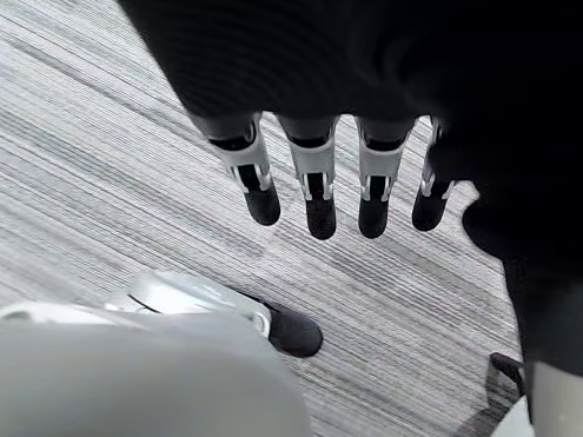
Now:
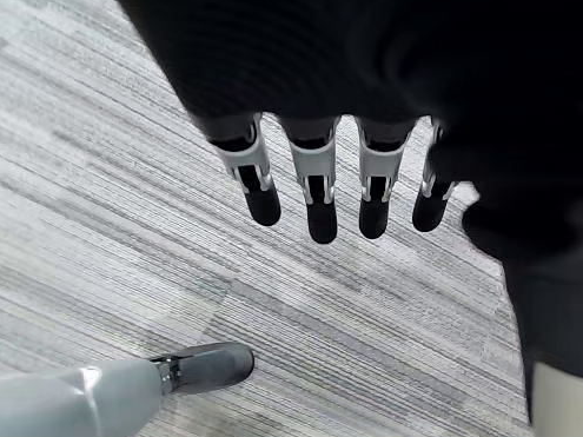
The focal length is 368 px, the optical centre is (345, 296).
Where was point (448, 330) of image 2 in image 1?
hidden
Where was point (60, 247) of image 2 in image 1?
[150, 153]
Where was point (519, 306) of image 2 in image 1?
on the gripper
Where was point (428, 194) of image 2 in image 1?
on the gripper
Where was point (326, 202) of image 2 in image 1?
on the gripper
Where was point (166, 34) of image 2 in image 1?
on the gripper
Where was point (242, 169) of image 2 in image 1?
on the gripper
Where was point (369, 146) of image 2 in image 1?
on the gripper
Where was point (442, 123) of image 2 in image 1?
on the gripper
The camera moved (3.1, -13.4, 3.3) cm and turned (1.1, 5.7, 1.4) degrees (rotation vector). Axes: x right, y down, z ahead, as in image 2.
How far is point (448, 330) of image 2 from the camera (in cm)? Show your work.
Same point in image 1: hidden, so can't triangulate
Depth by eye ≈ 63.3 cm
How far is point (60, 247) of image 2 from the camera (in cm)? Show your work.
Same point in image 1: (150, 153)
Lens distortion: small
Corrected for the turn = (150, 153) rotated by (-1.1, -5.7, -1.4) degrees = (98, 158)
Disparity in y = 158 − 247 = -89 px
Pixels from centre = 158 − 296 = -138 px
Depth = (focal length × move down − pixels from centre × move ahead) / disparity = (368 × (-13.4) − (-138) × 3.3) / (-89) = (-4931.2 − (-455.4)) / (-89) = -4475.8 / (-89) = 50.3 cm
